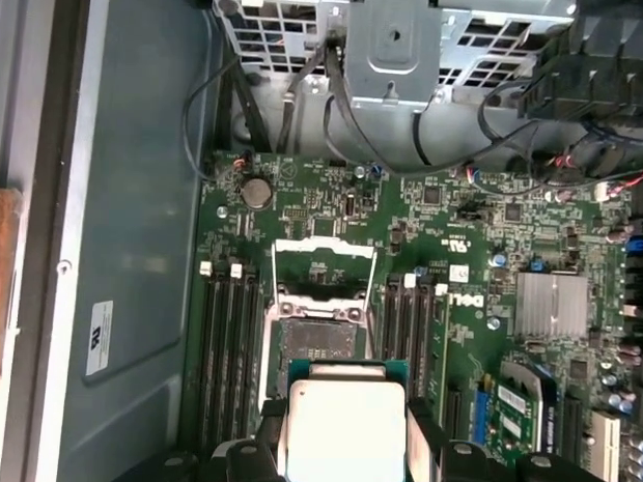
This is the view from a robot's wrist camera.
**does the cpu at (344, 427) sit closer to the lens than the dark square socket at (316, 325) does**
Yes

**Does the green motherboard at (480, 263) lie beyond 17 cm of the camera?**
Yes

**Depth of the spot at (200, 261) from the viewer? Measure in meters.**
0.287 m

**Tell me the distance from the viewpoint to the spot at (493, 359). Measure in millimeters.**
282 mm

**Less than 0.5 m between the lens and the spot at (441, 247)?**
Yes

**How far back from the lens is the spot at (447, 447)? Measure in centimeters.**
11.0 cm

